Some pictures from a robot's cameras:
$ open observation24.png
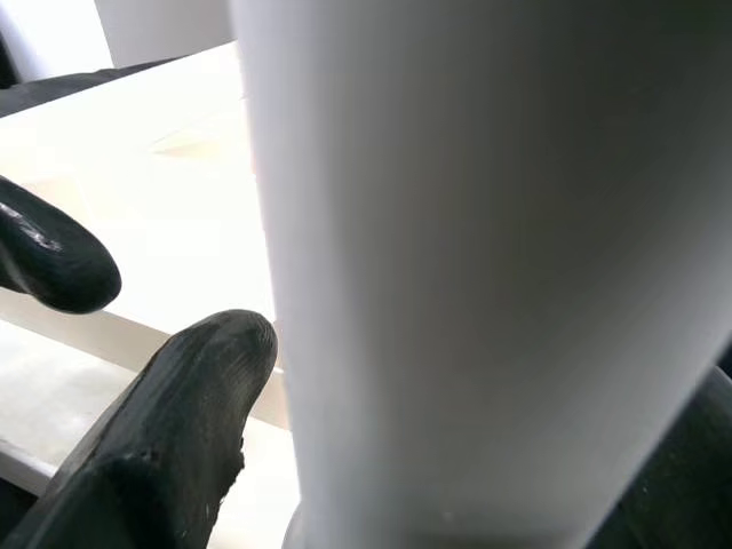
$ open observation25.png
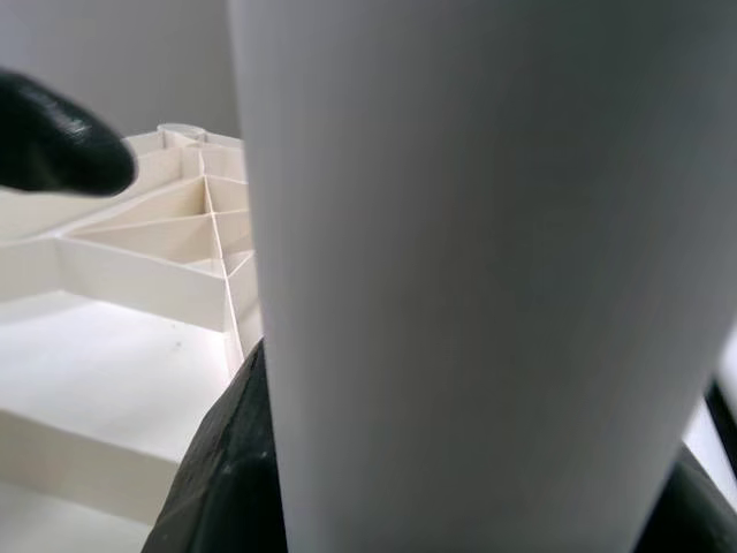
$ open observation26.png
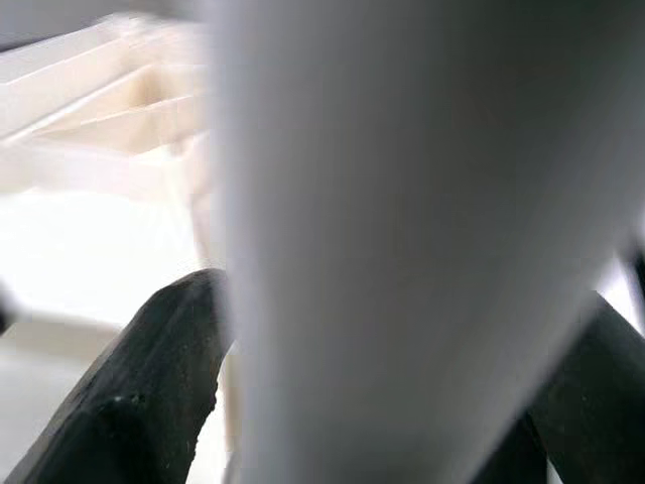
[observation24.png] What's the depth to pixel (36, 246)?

~0.105 metres

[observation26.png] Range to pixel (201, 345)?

~0.073 metres

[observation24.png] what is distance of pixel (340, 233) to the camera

~0.053 metres

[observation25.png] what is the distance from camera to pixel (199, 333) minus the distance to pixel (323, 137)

~0.201 metres

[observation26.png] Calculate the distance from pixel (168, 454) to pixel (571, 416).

~0.070 metres

